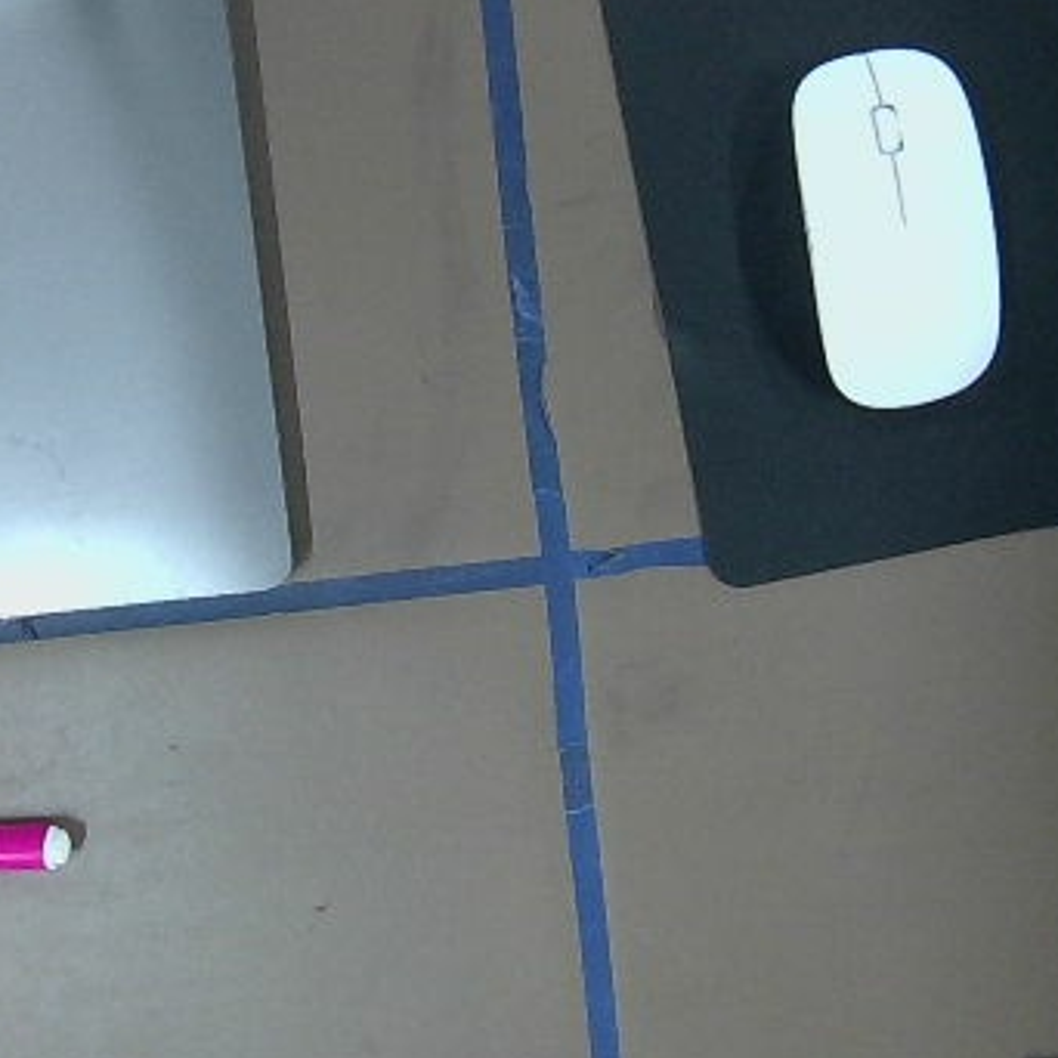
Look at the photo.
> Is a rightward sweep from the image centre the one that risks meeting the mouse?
yes
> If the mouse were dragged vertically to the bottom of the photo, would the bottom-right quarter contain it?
yes
